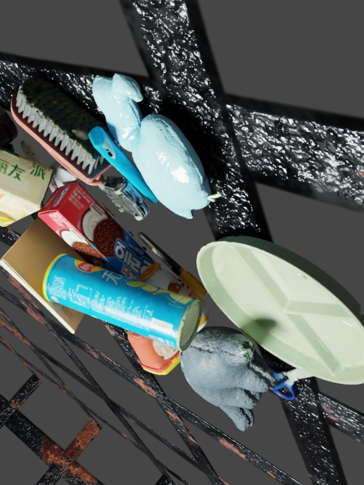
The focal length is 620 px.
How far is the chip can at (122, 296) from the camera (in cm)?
83.3
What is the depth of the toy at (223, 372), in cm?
89.8
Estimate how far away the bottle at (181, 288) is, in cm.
86.7
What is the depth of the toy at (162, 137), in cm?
60.8
